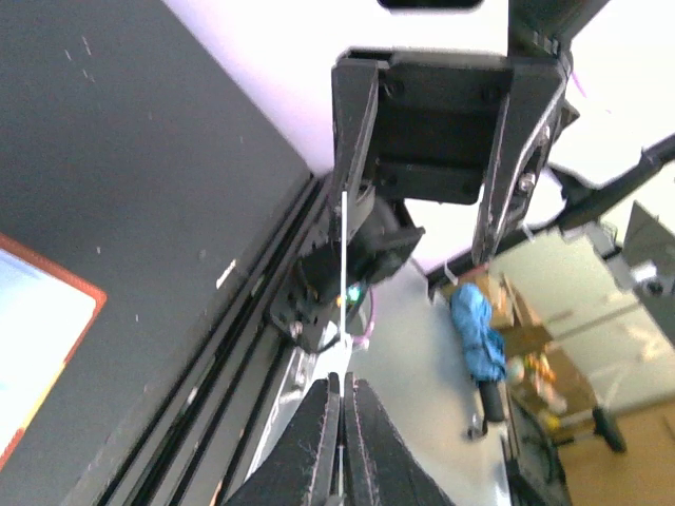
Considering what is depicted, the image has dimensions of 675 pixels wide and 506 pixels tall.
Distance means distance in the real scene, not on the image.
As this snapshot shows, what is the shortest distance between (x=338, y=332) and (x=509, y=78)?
0.37 m

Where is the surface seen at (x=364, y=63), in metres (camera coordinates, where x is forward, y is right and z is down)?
(0.174, 0.011, -0.081)

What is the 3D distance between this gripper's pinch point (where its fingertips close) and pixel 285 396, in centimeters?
30.3

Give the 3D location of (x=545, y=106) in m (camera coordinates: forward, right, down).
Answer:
(0.147, 0.074, -0.054)

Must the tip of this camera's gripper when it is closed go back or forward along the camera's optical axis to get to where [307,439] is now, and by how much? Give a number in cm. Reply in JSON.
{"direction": "back", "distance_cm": 3.2}

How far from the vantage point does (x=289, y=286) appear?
459 mm

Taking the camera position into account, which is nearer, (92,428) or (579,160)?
(92,428)

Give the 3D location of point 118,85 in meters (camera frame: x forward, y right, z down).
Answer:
(0.424, -0.228, -0.177)

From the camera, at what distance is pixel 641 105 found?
0.60 m

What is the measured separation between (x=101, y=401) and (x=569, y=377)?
3783mm

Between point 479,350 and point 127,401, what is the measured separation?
0.61 m

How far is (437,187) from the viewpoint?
0.668 ft

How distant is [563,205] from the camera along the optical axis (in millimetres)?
479

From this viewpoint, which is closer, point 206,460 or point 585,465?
point 206,460

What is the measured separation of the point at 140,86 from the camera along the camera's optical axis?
0.45 meters

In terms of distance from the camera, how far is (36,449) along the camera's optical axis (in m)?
0.23

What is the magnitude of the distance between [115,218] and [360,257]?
0.22 metres

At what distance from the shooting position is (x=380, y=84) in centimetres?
18.2

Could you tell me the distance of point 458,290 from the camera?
0.83 m

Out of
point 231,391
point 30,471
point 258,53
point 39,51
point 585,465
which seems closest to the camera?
point 30,471

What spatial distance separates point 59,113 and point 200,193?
0.458 ft

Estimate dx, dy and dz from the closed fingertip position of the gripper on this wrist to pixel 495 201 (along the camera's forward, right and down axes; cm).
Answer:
(3.8, 5.0, -5.1)

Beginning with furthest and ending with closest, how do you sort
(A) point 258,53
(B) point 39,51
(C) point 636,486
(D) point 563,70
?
1. (C) point 636,486
2. (A) point 258,53
3. (B) point 39,51
4. (D) point 563,70

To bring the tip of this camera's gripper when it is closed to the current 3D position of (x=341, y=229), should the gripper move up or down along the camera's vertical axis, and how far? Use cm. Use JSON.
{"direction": "up", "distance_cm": 4.3}

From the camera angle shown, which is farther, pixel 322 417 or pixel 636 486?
pixel 636 486

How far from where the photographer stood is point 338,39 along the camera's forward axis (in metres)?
0.63

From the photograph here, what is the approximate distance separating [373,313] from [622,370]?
12.618ft
